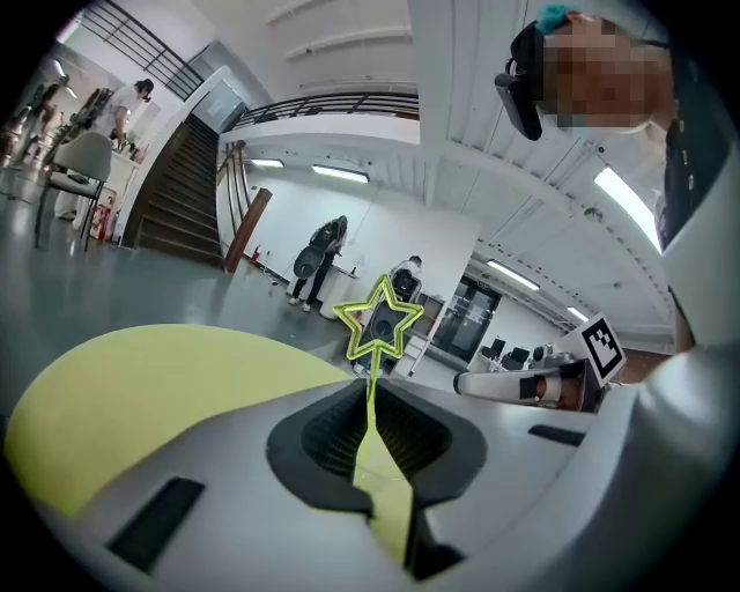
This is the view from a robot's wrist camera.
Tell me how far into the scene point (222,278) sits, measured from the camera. 5.6 feet
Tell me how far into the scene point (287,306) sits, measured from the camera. 6.7 feet
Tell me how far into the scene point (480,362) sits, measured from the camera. 14.2 feet
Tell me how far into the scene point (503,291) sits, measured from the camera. 12.9 feet
